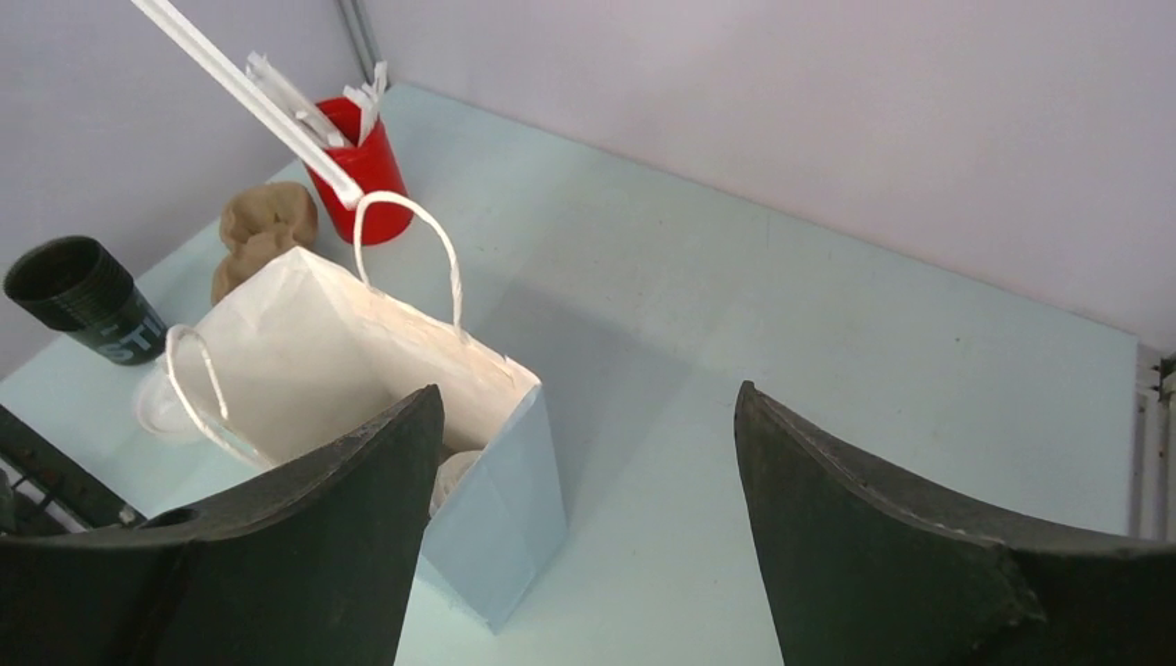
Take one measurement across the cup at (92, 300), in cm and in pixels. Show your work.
True size ≈ 8.4 cm
Opposite edges: (68, 333), (120, 264)
Apparent size = √((120 - 68)² + (333 - 264)²) = 86 px
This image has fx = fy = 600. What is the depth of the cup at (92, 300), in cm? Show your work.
Distance from the camera = focal length × true size / apparent size = 600 × 8.4 / 86 = 58.6 cm
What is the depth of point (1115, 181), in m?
0.576
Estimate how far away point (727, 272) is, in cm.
74.3
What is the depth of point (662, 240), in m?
0.779
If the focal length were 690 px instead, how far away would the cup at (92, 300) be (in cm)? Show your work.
Distance from the camera = focal length × true size / apparent size = 690 × 8.4 / 86 = 67.4 cm
